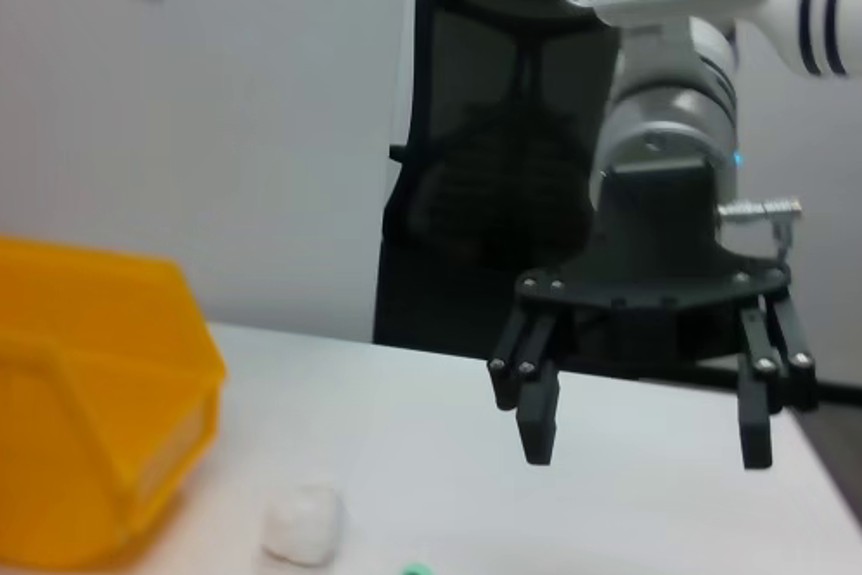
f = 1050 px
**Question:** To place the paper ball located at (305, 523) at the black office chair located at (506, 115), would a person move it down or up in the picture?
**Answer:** up

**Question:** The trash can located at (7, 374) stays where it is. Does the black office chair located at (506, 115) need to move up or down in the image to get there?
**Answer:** down

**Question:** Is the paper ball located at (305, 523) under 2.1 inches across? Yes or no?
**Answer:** Yes.

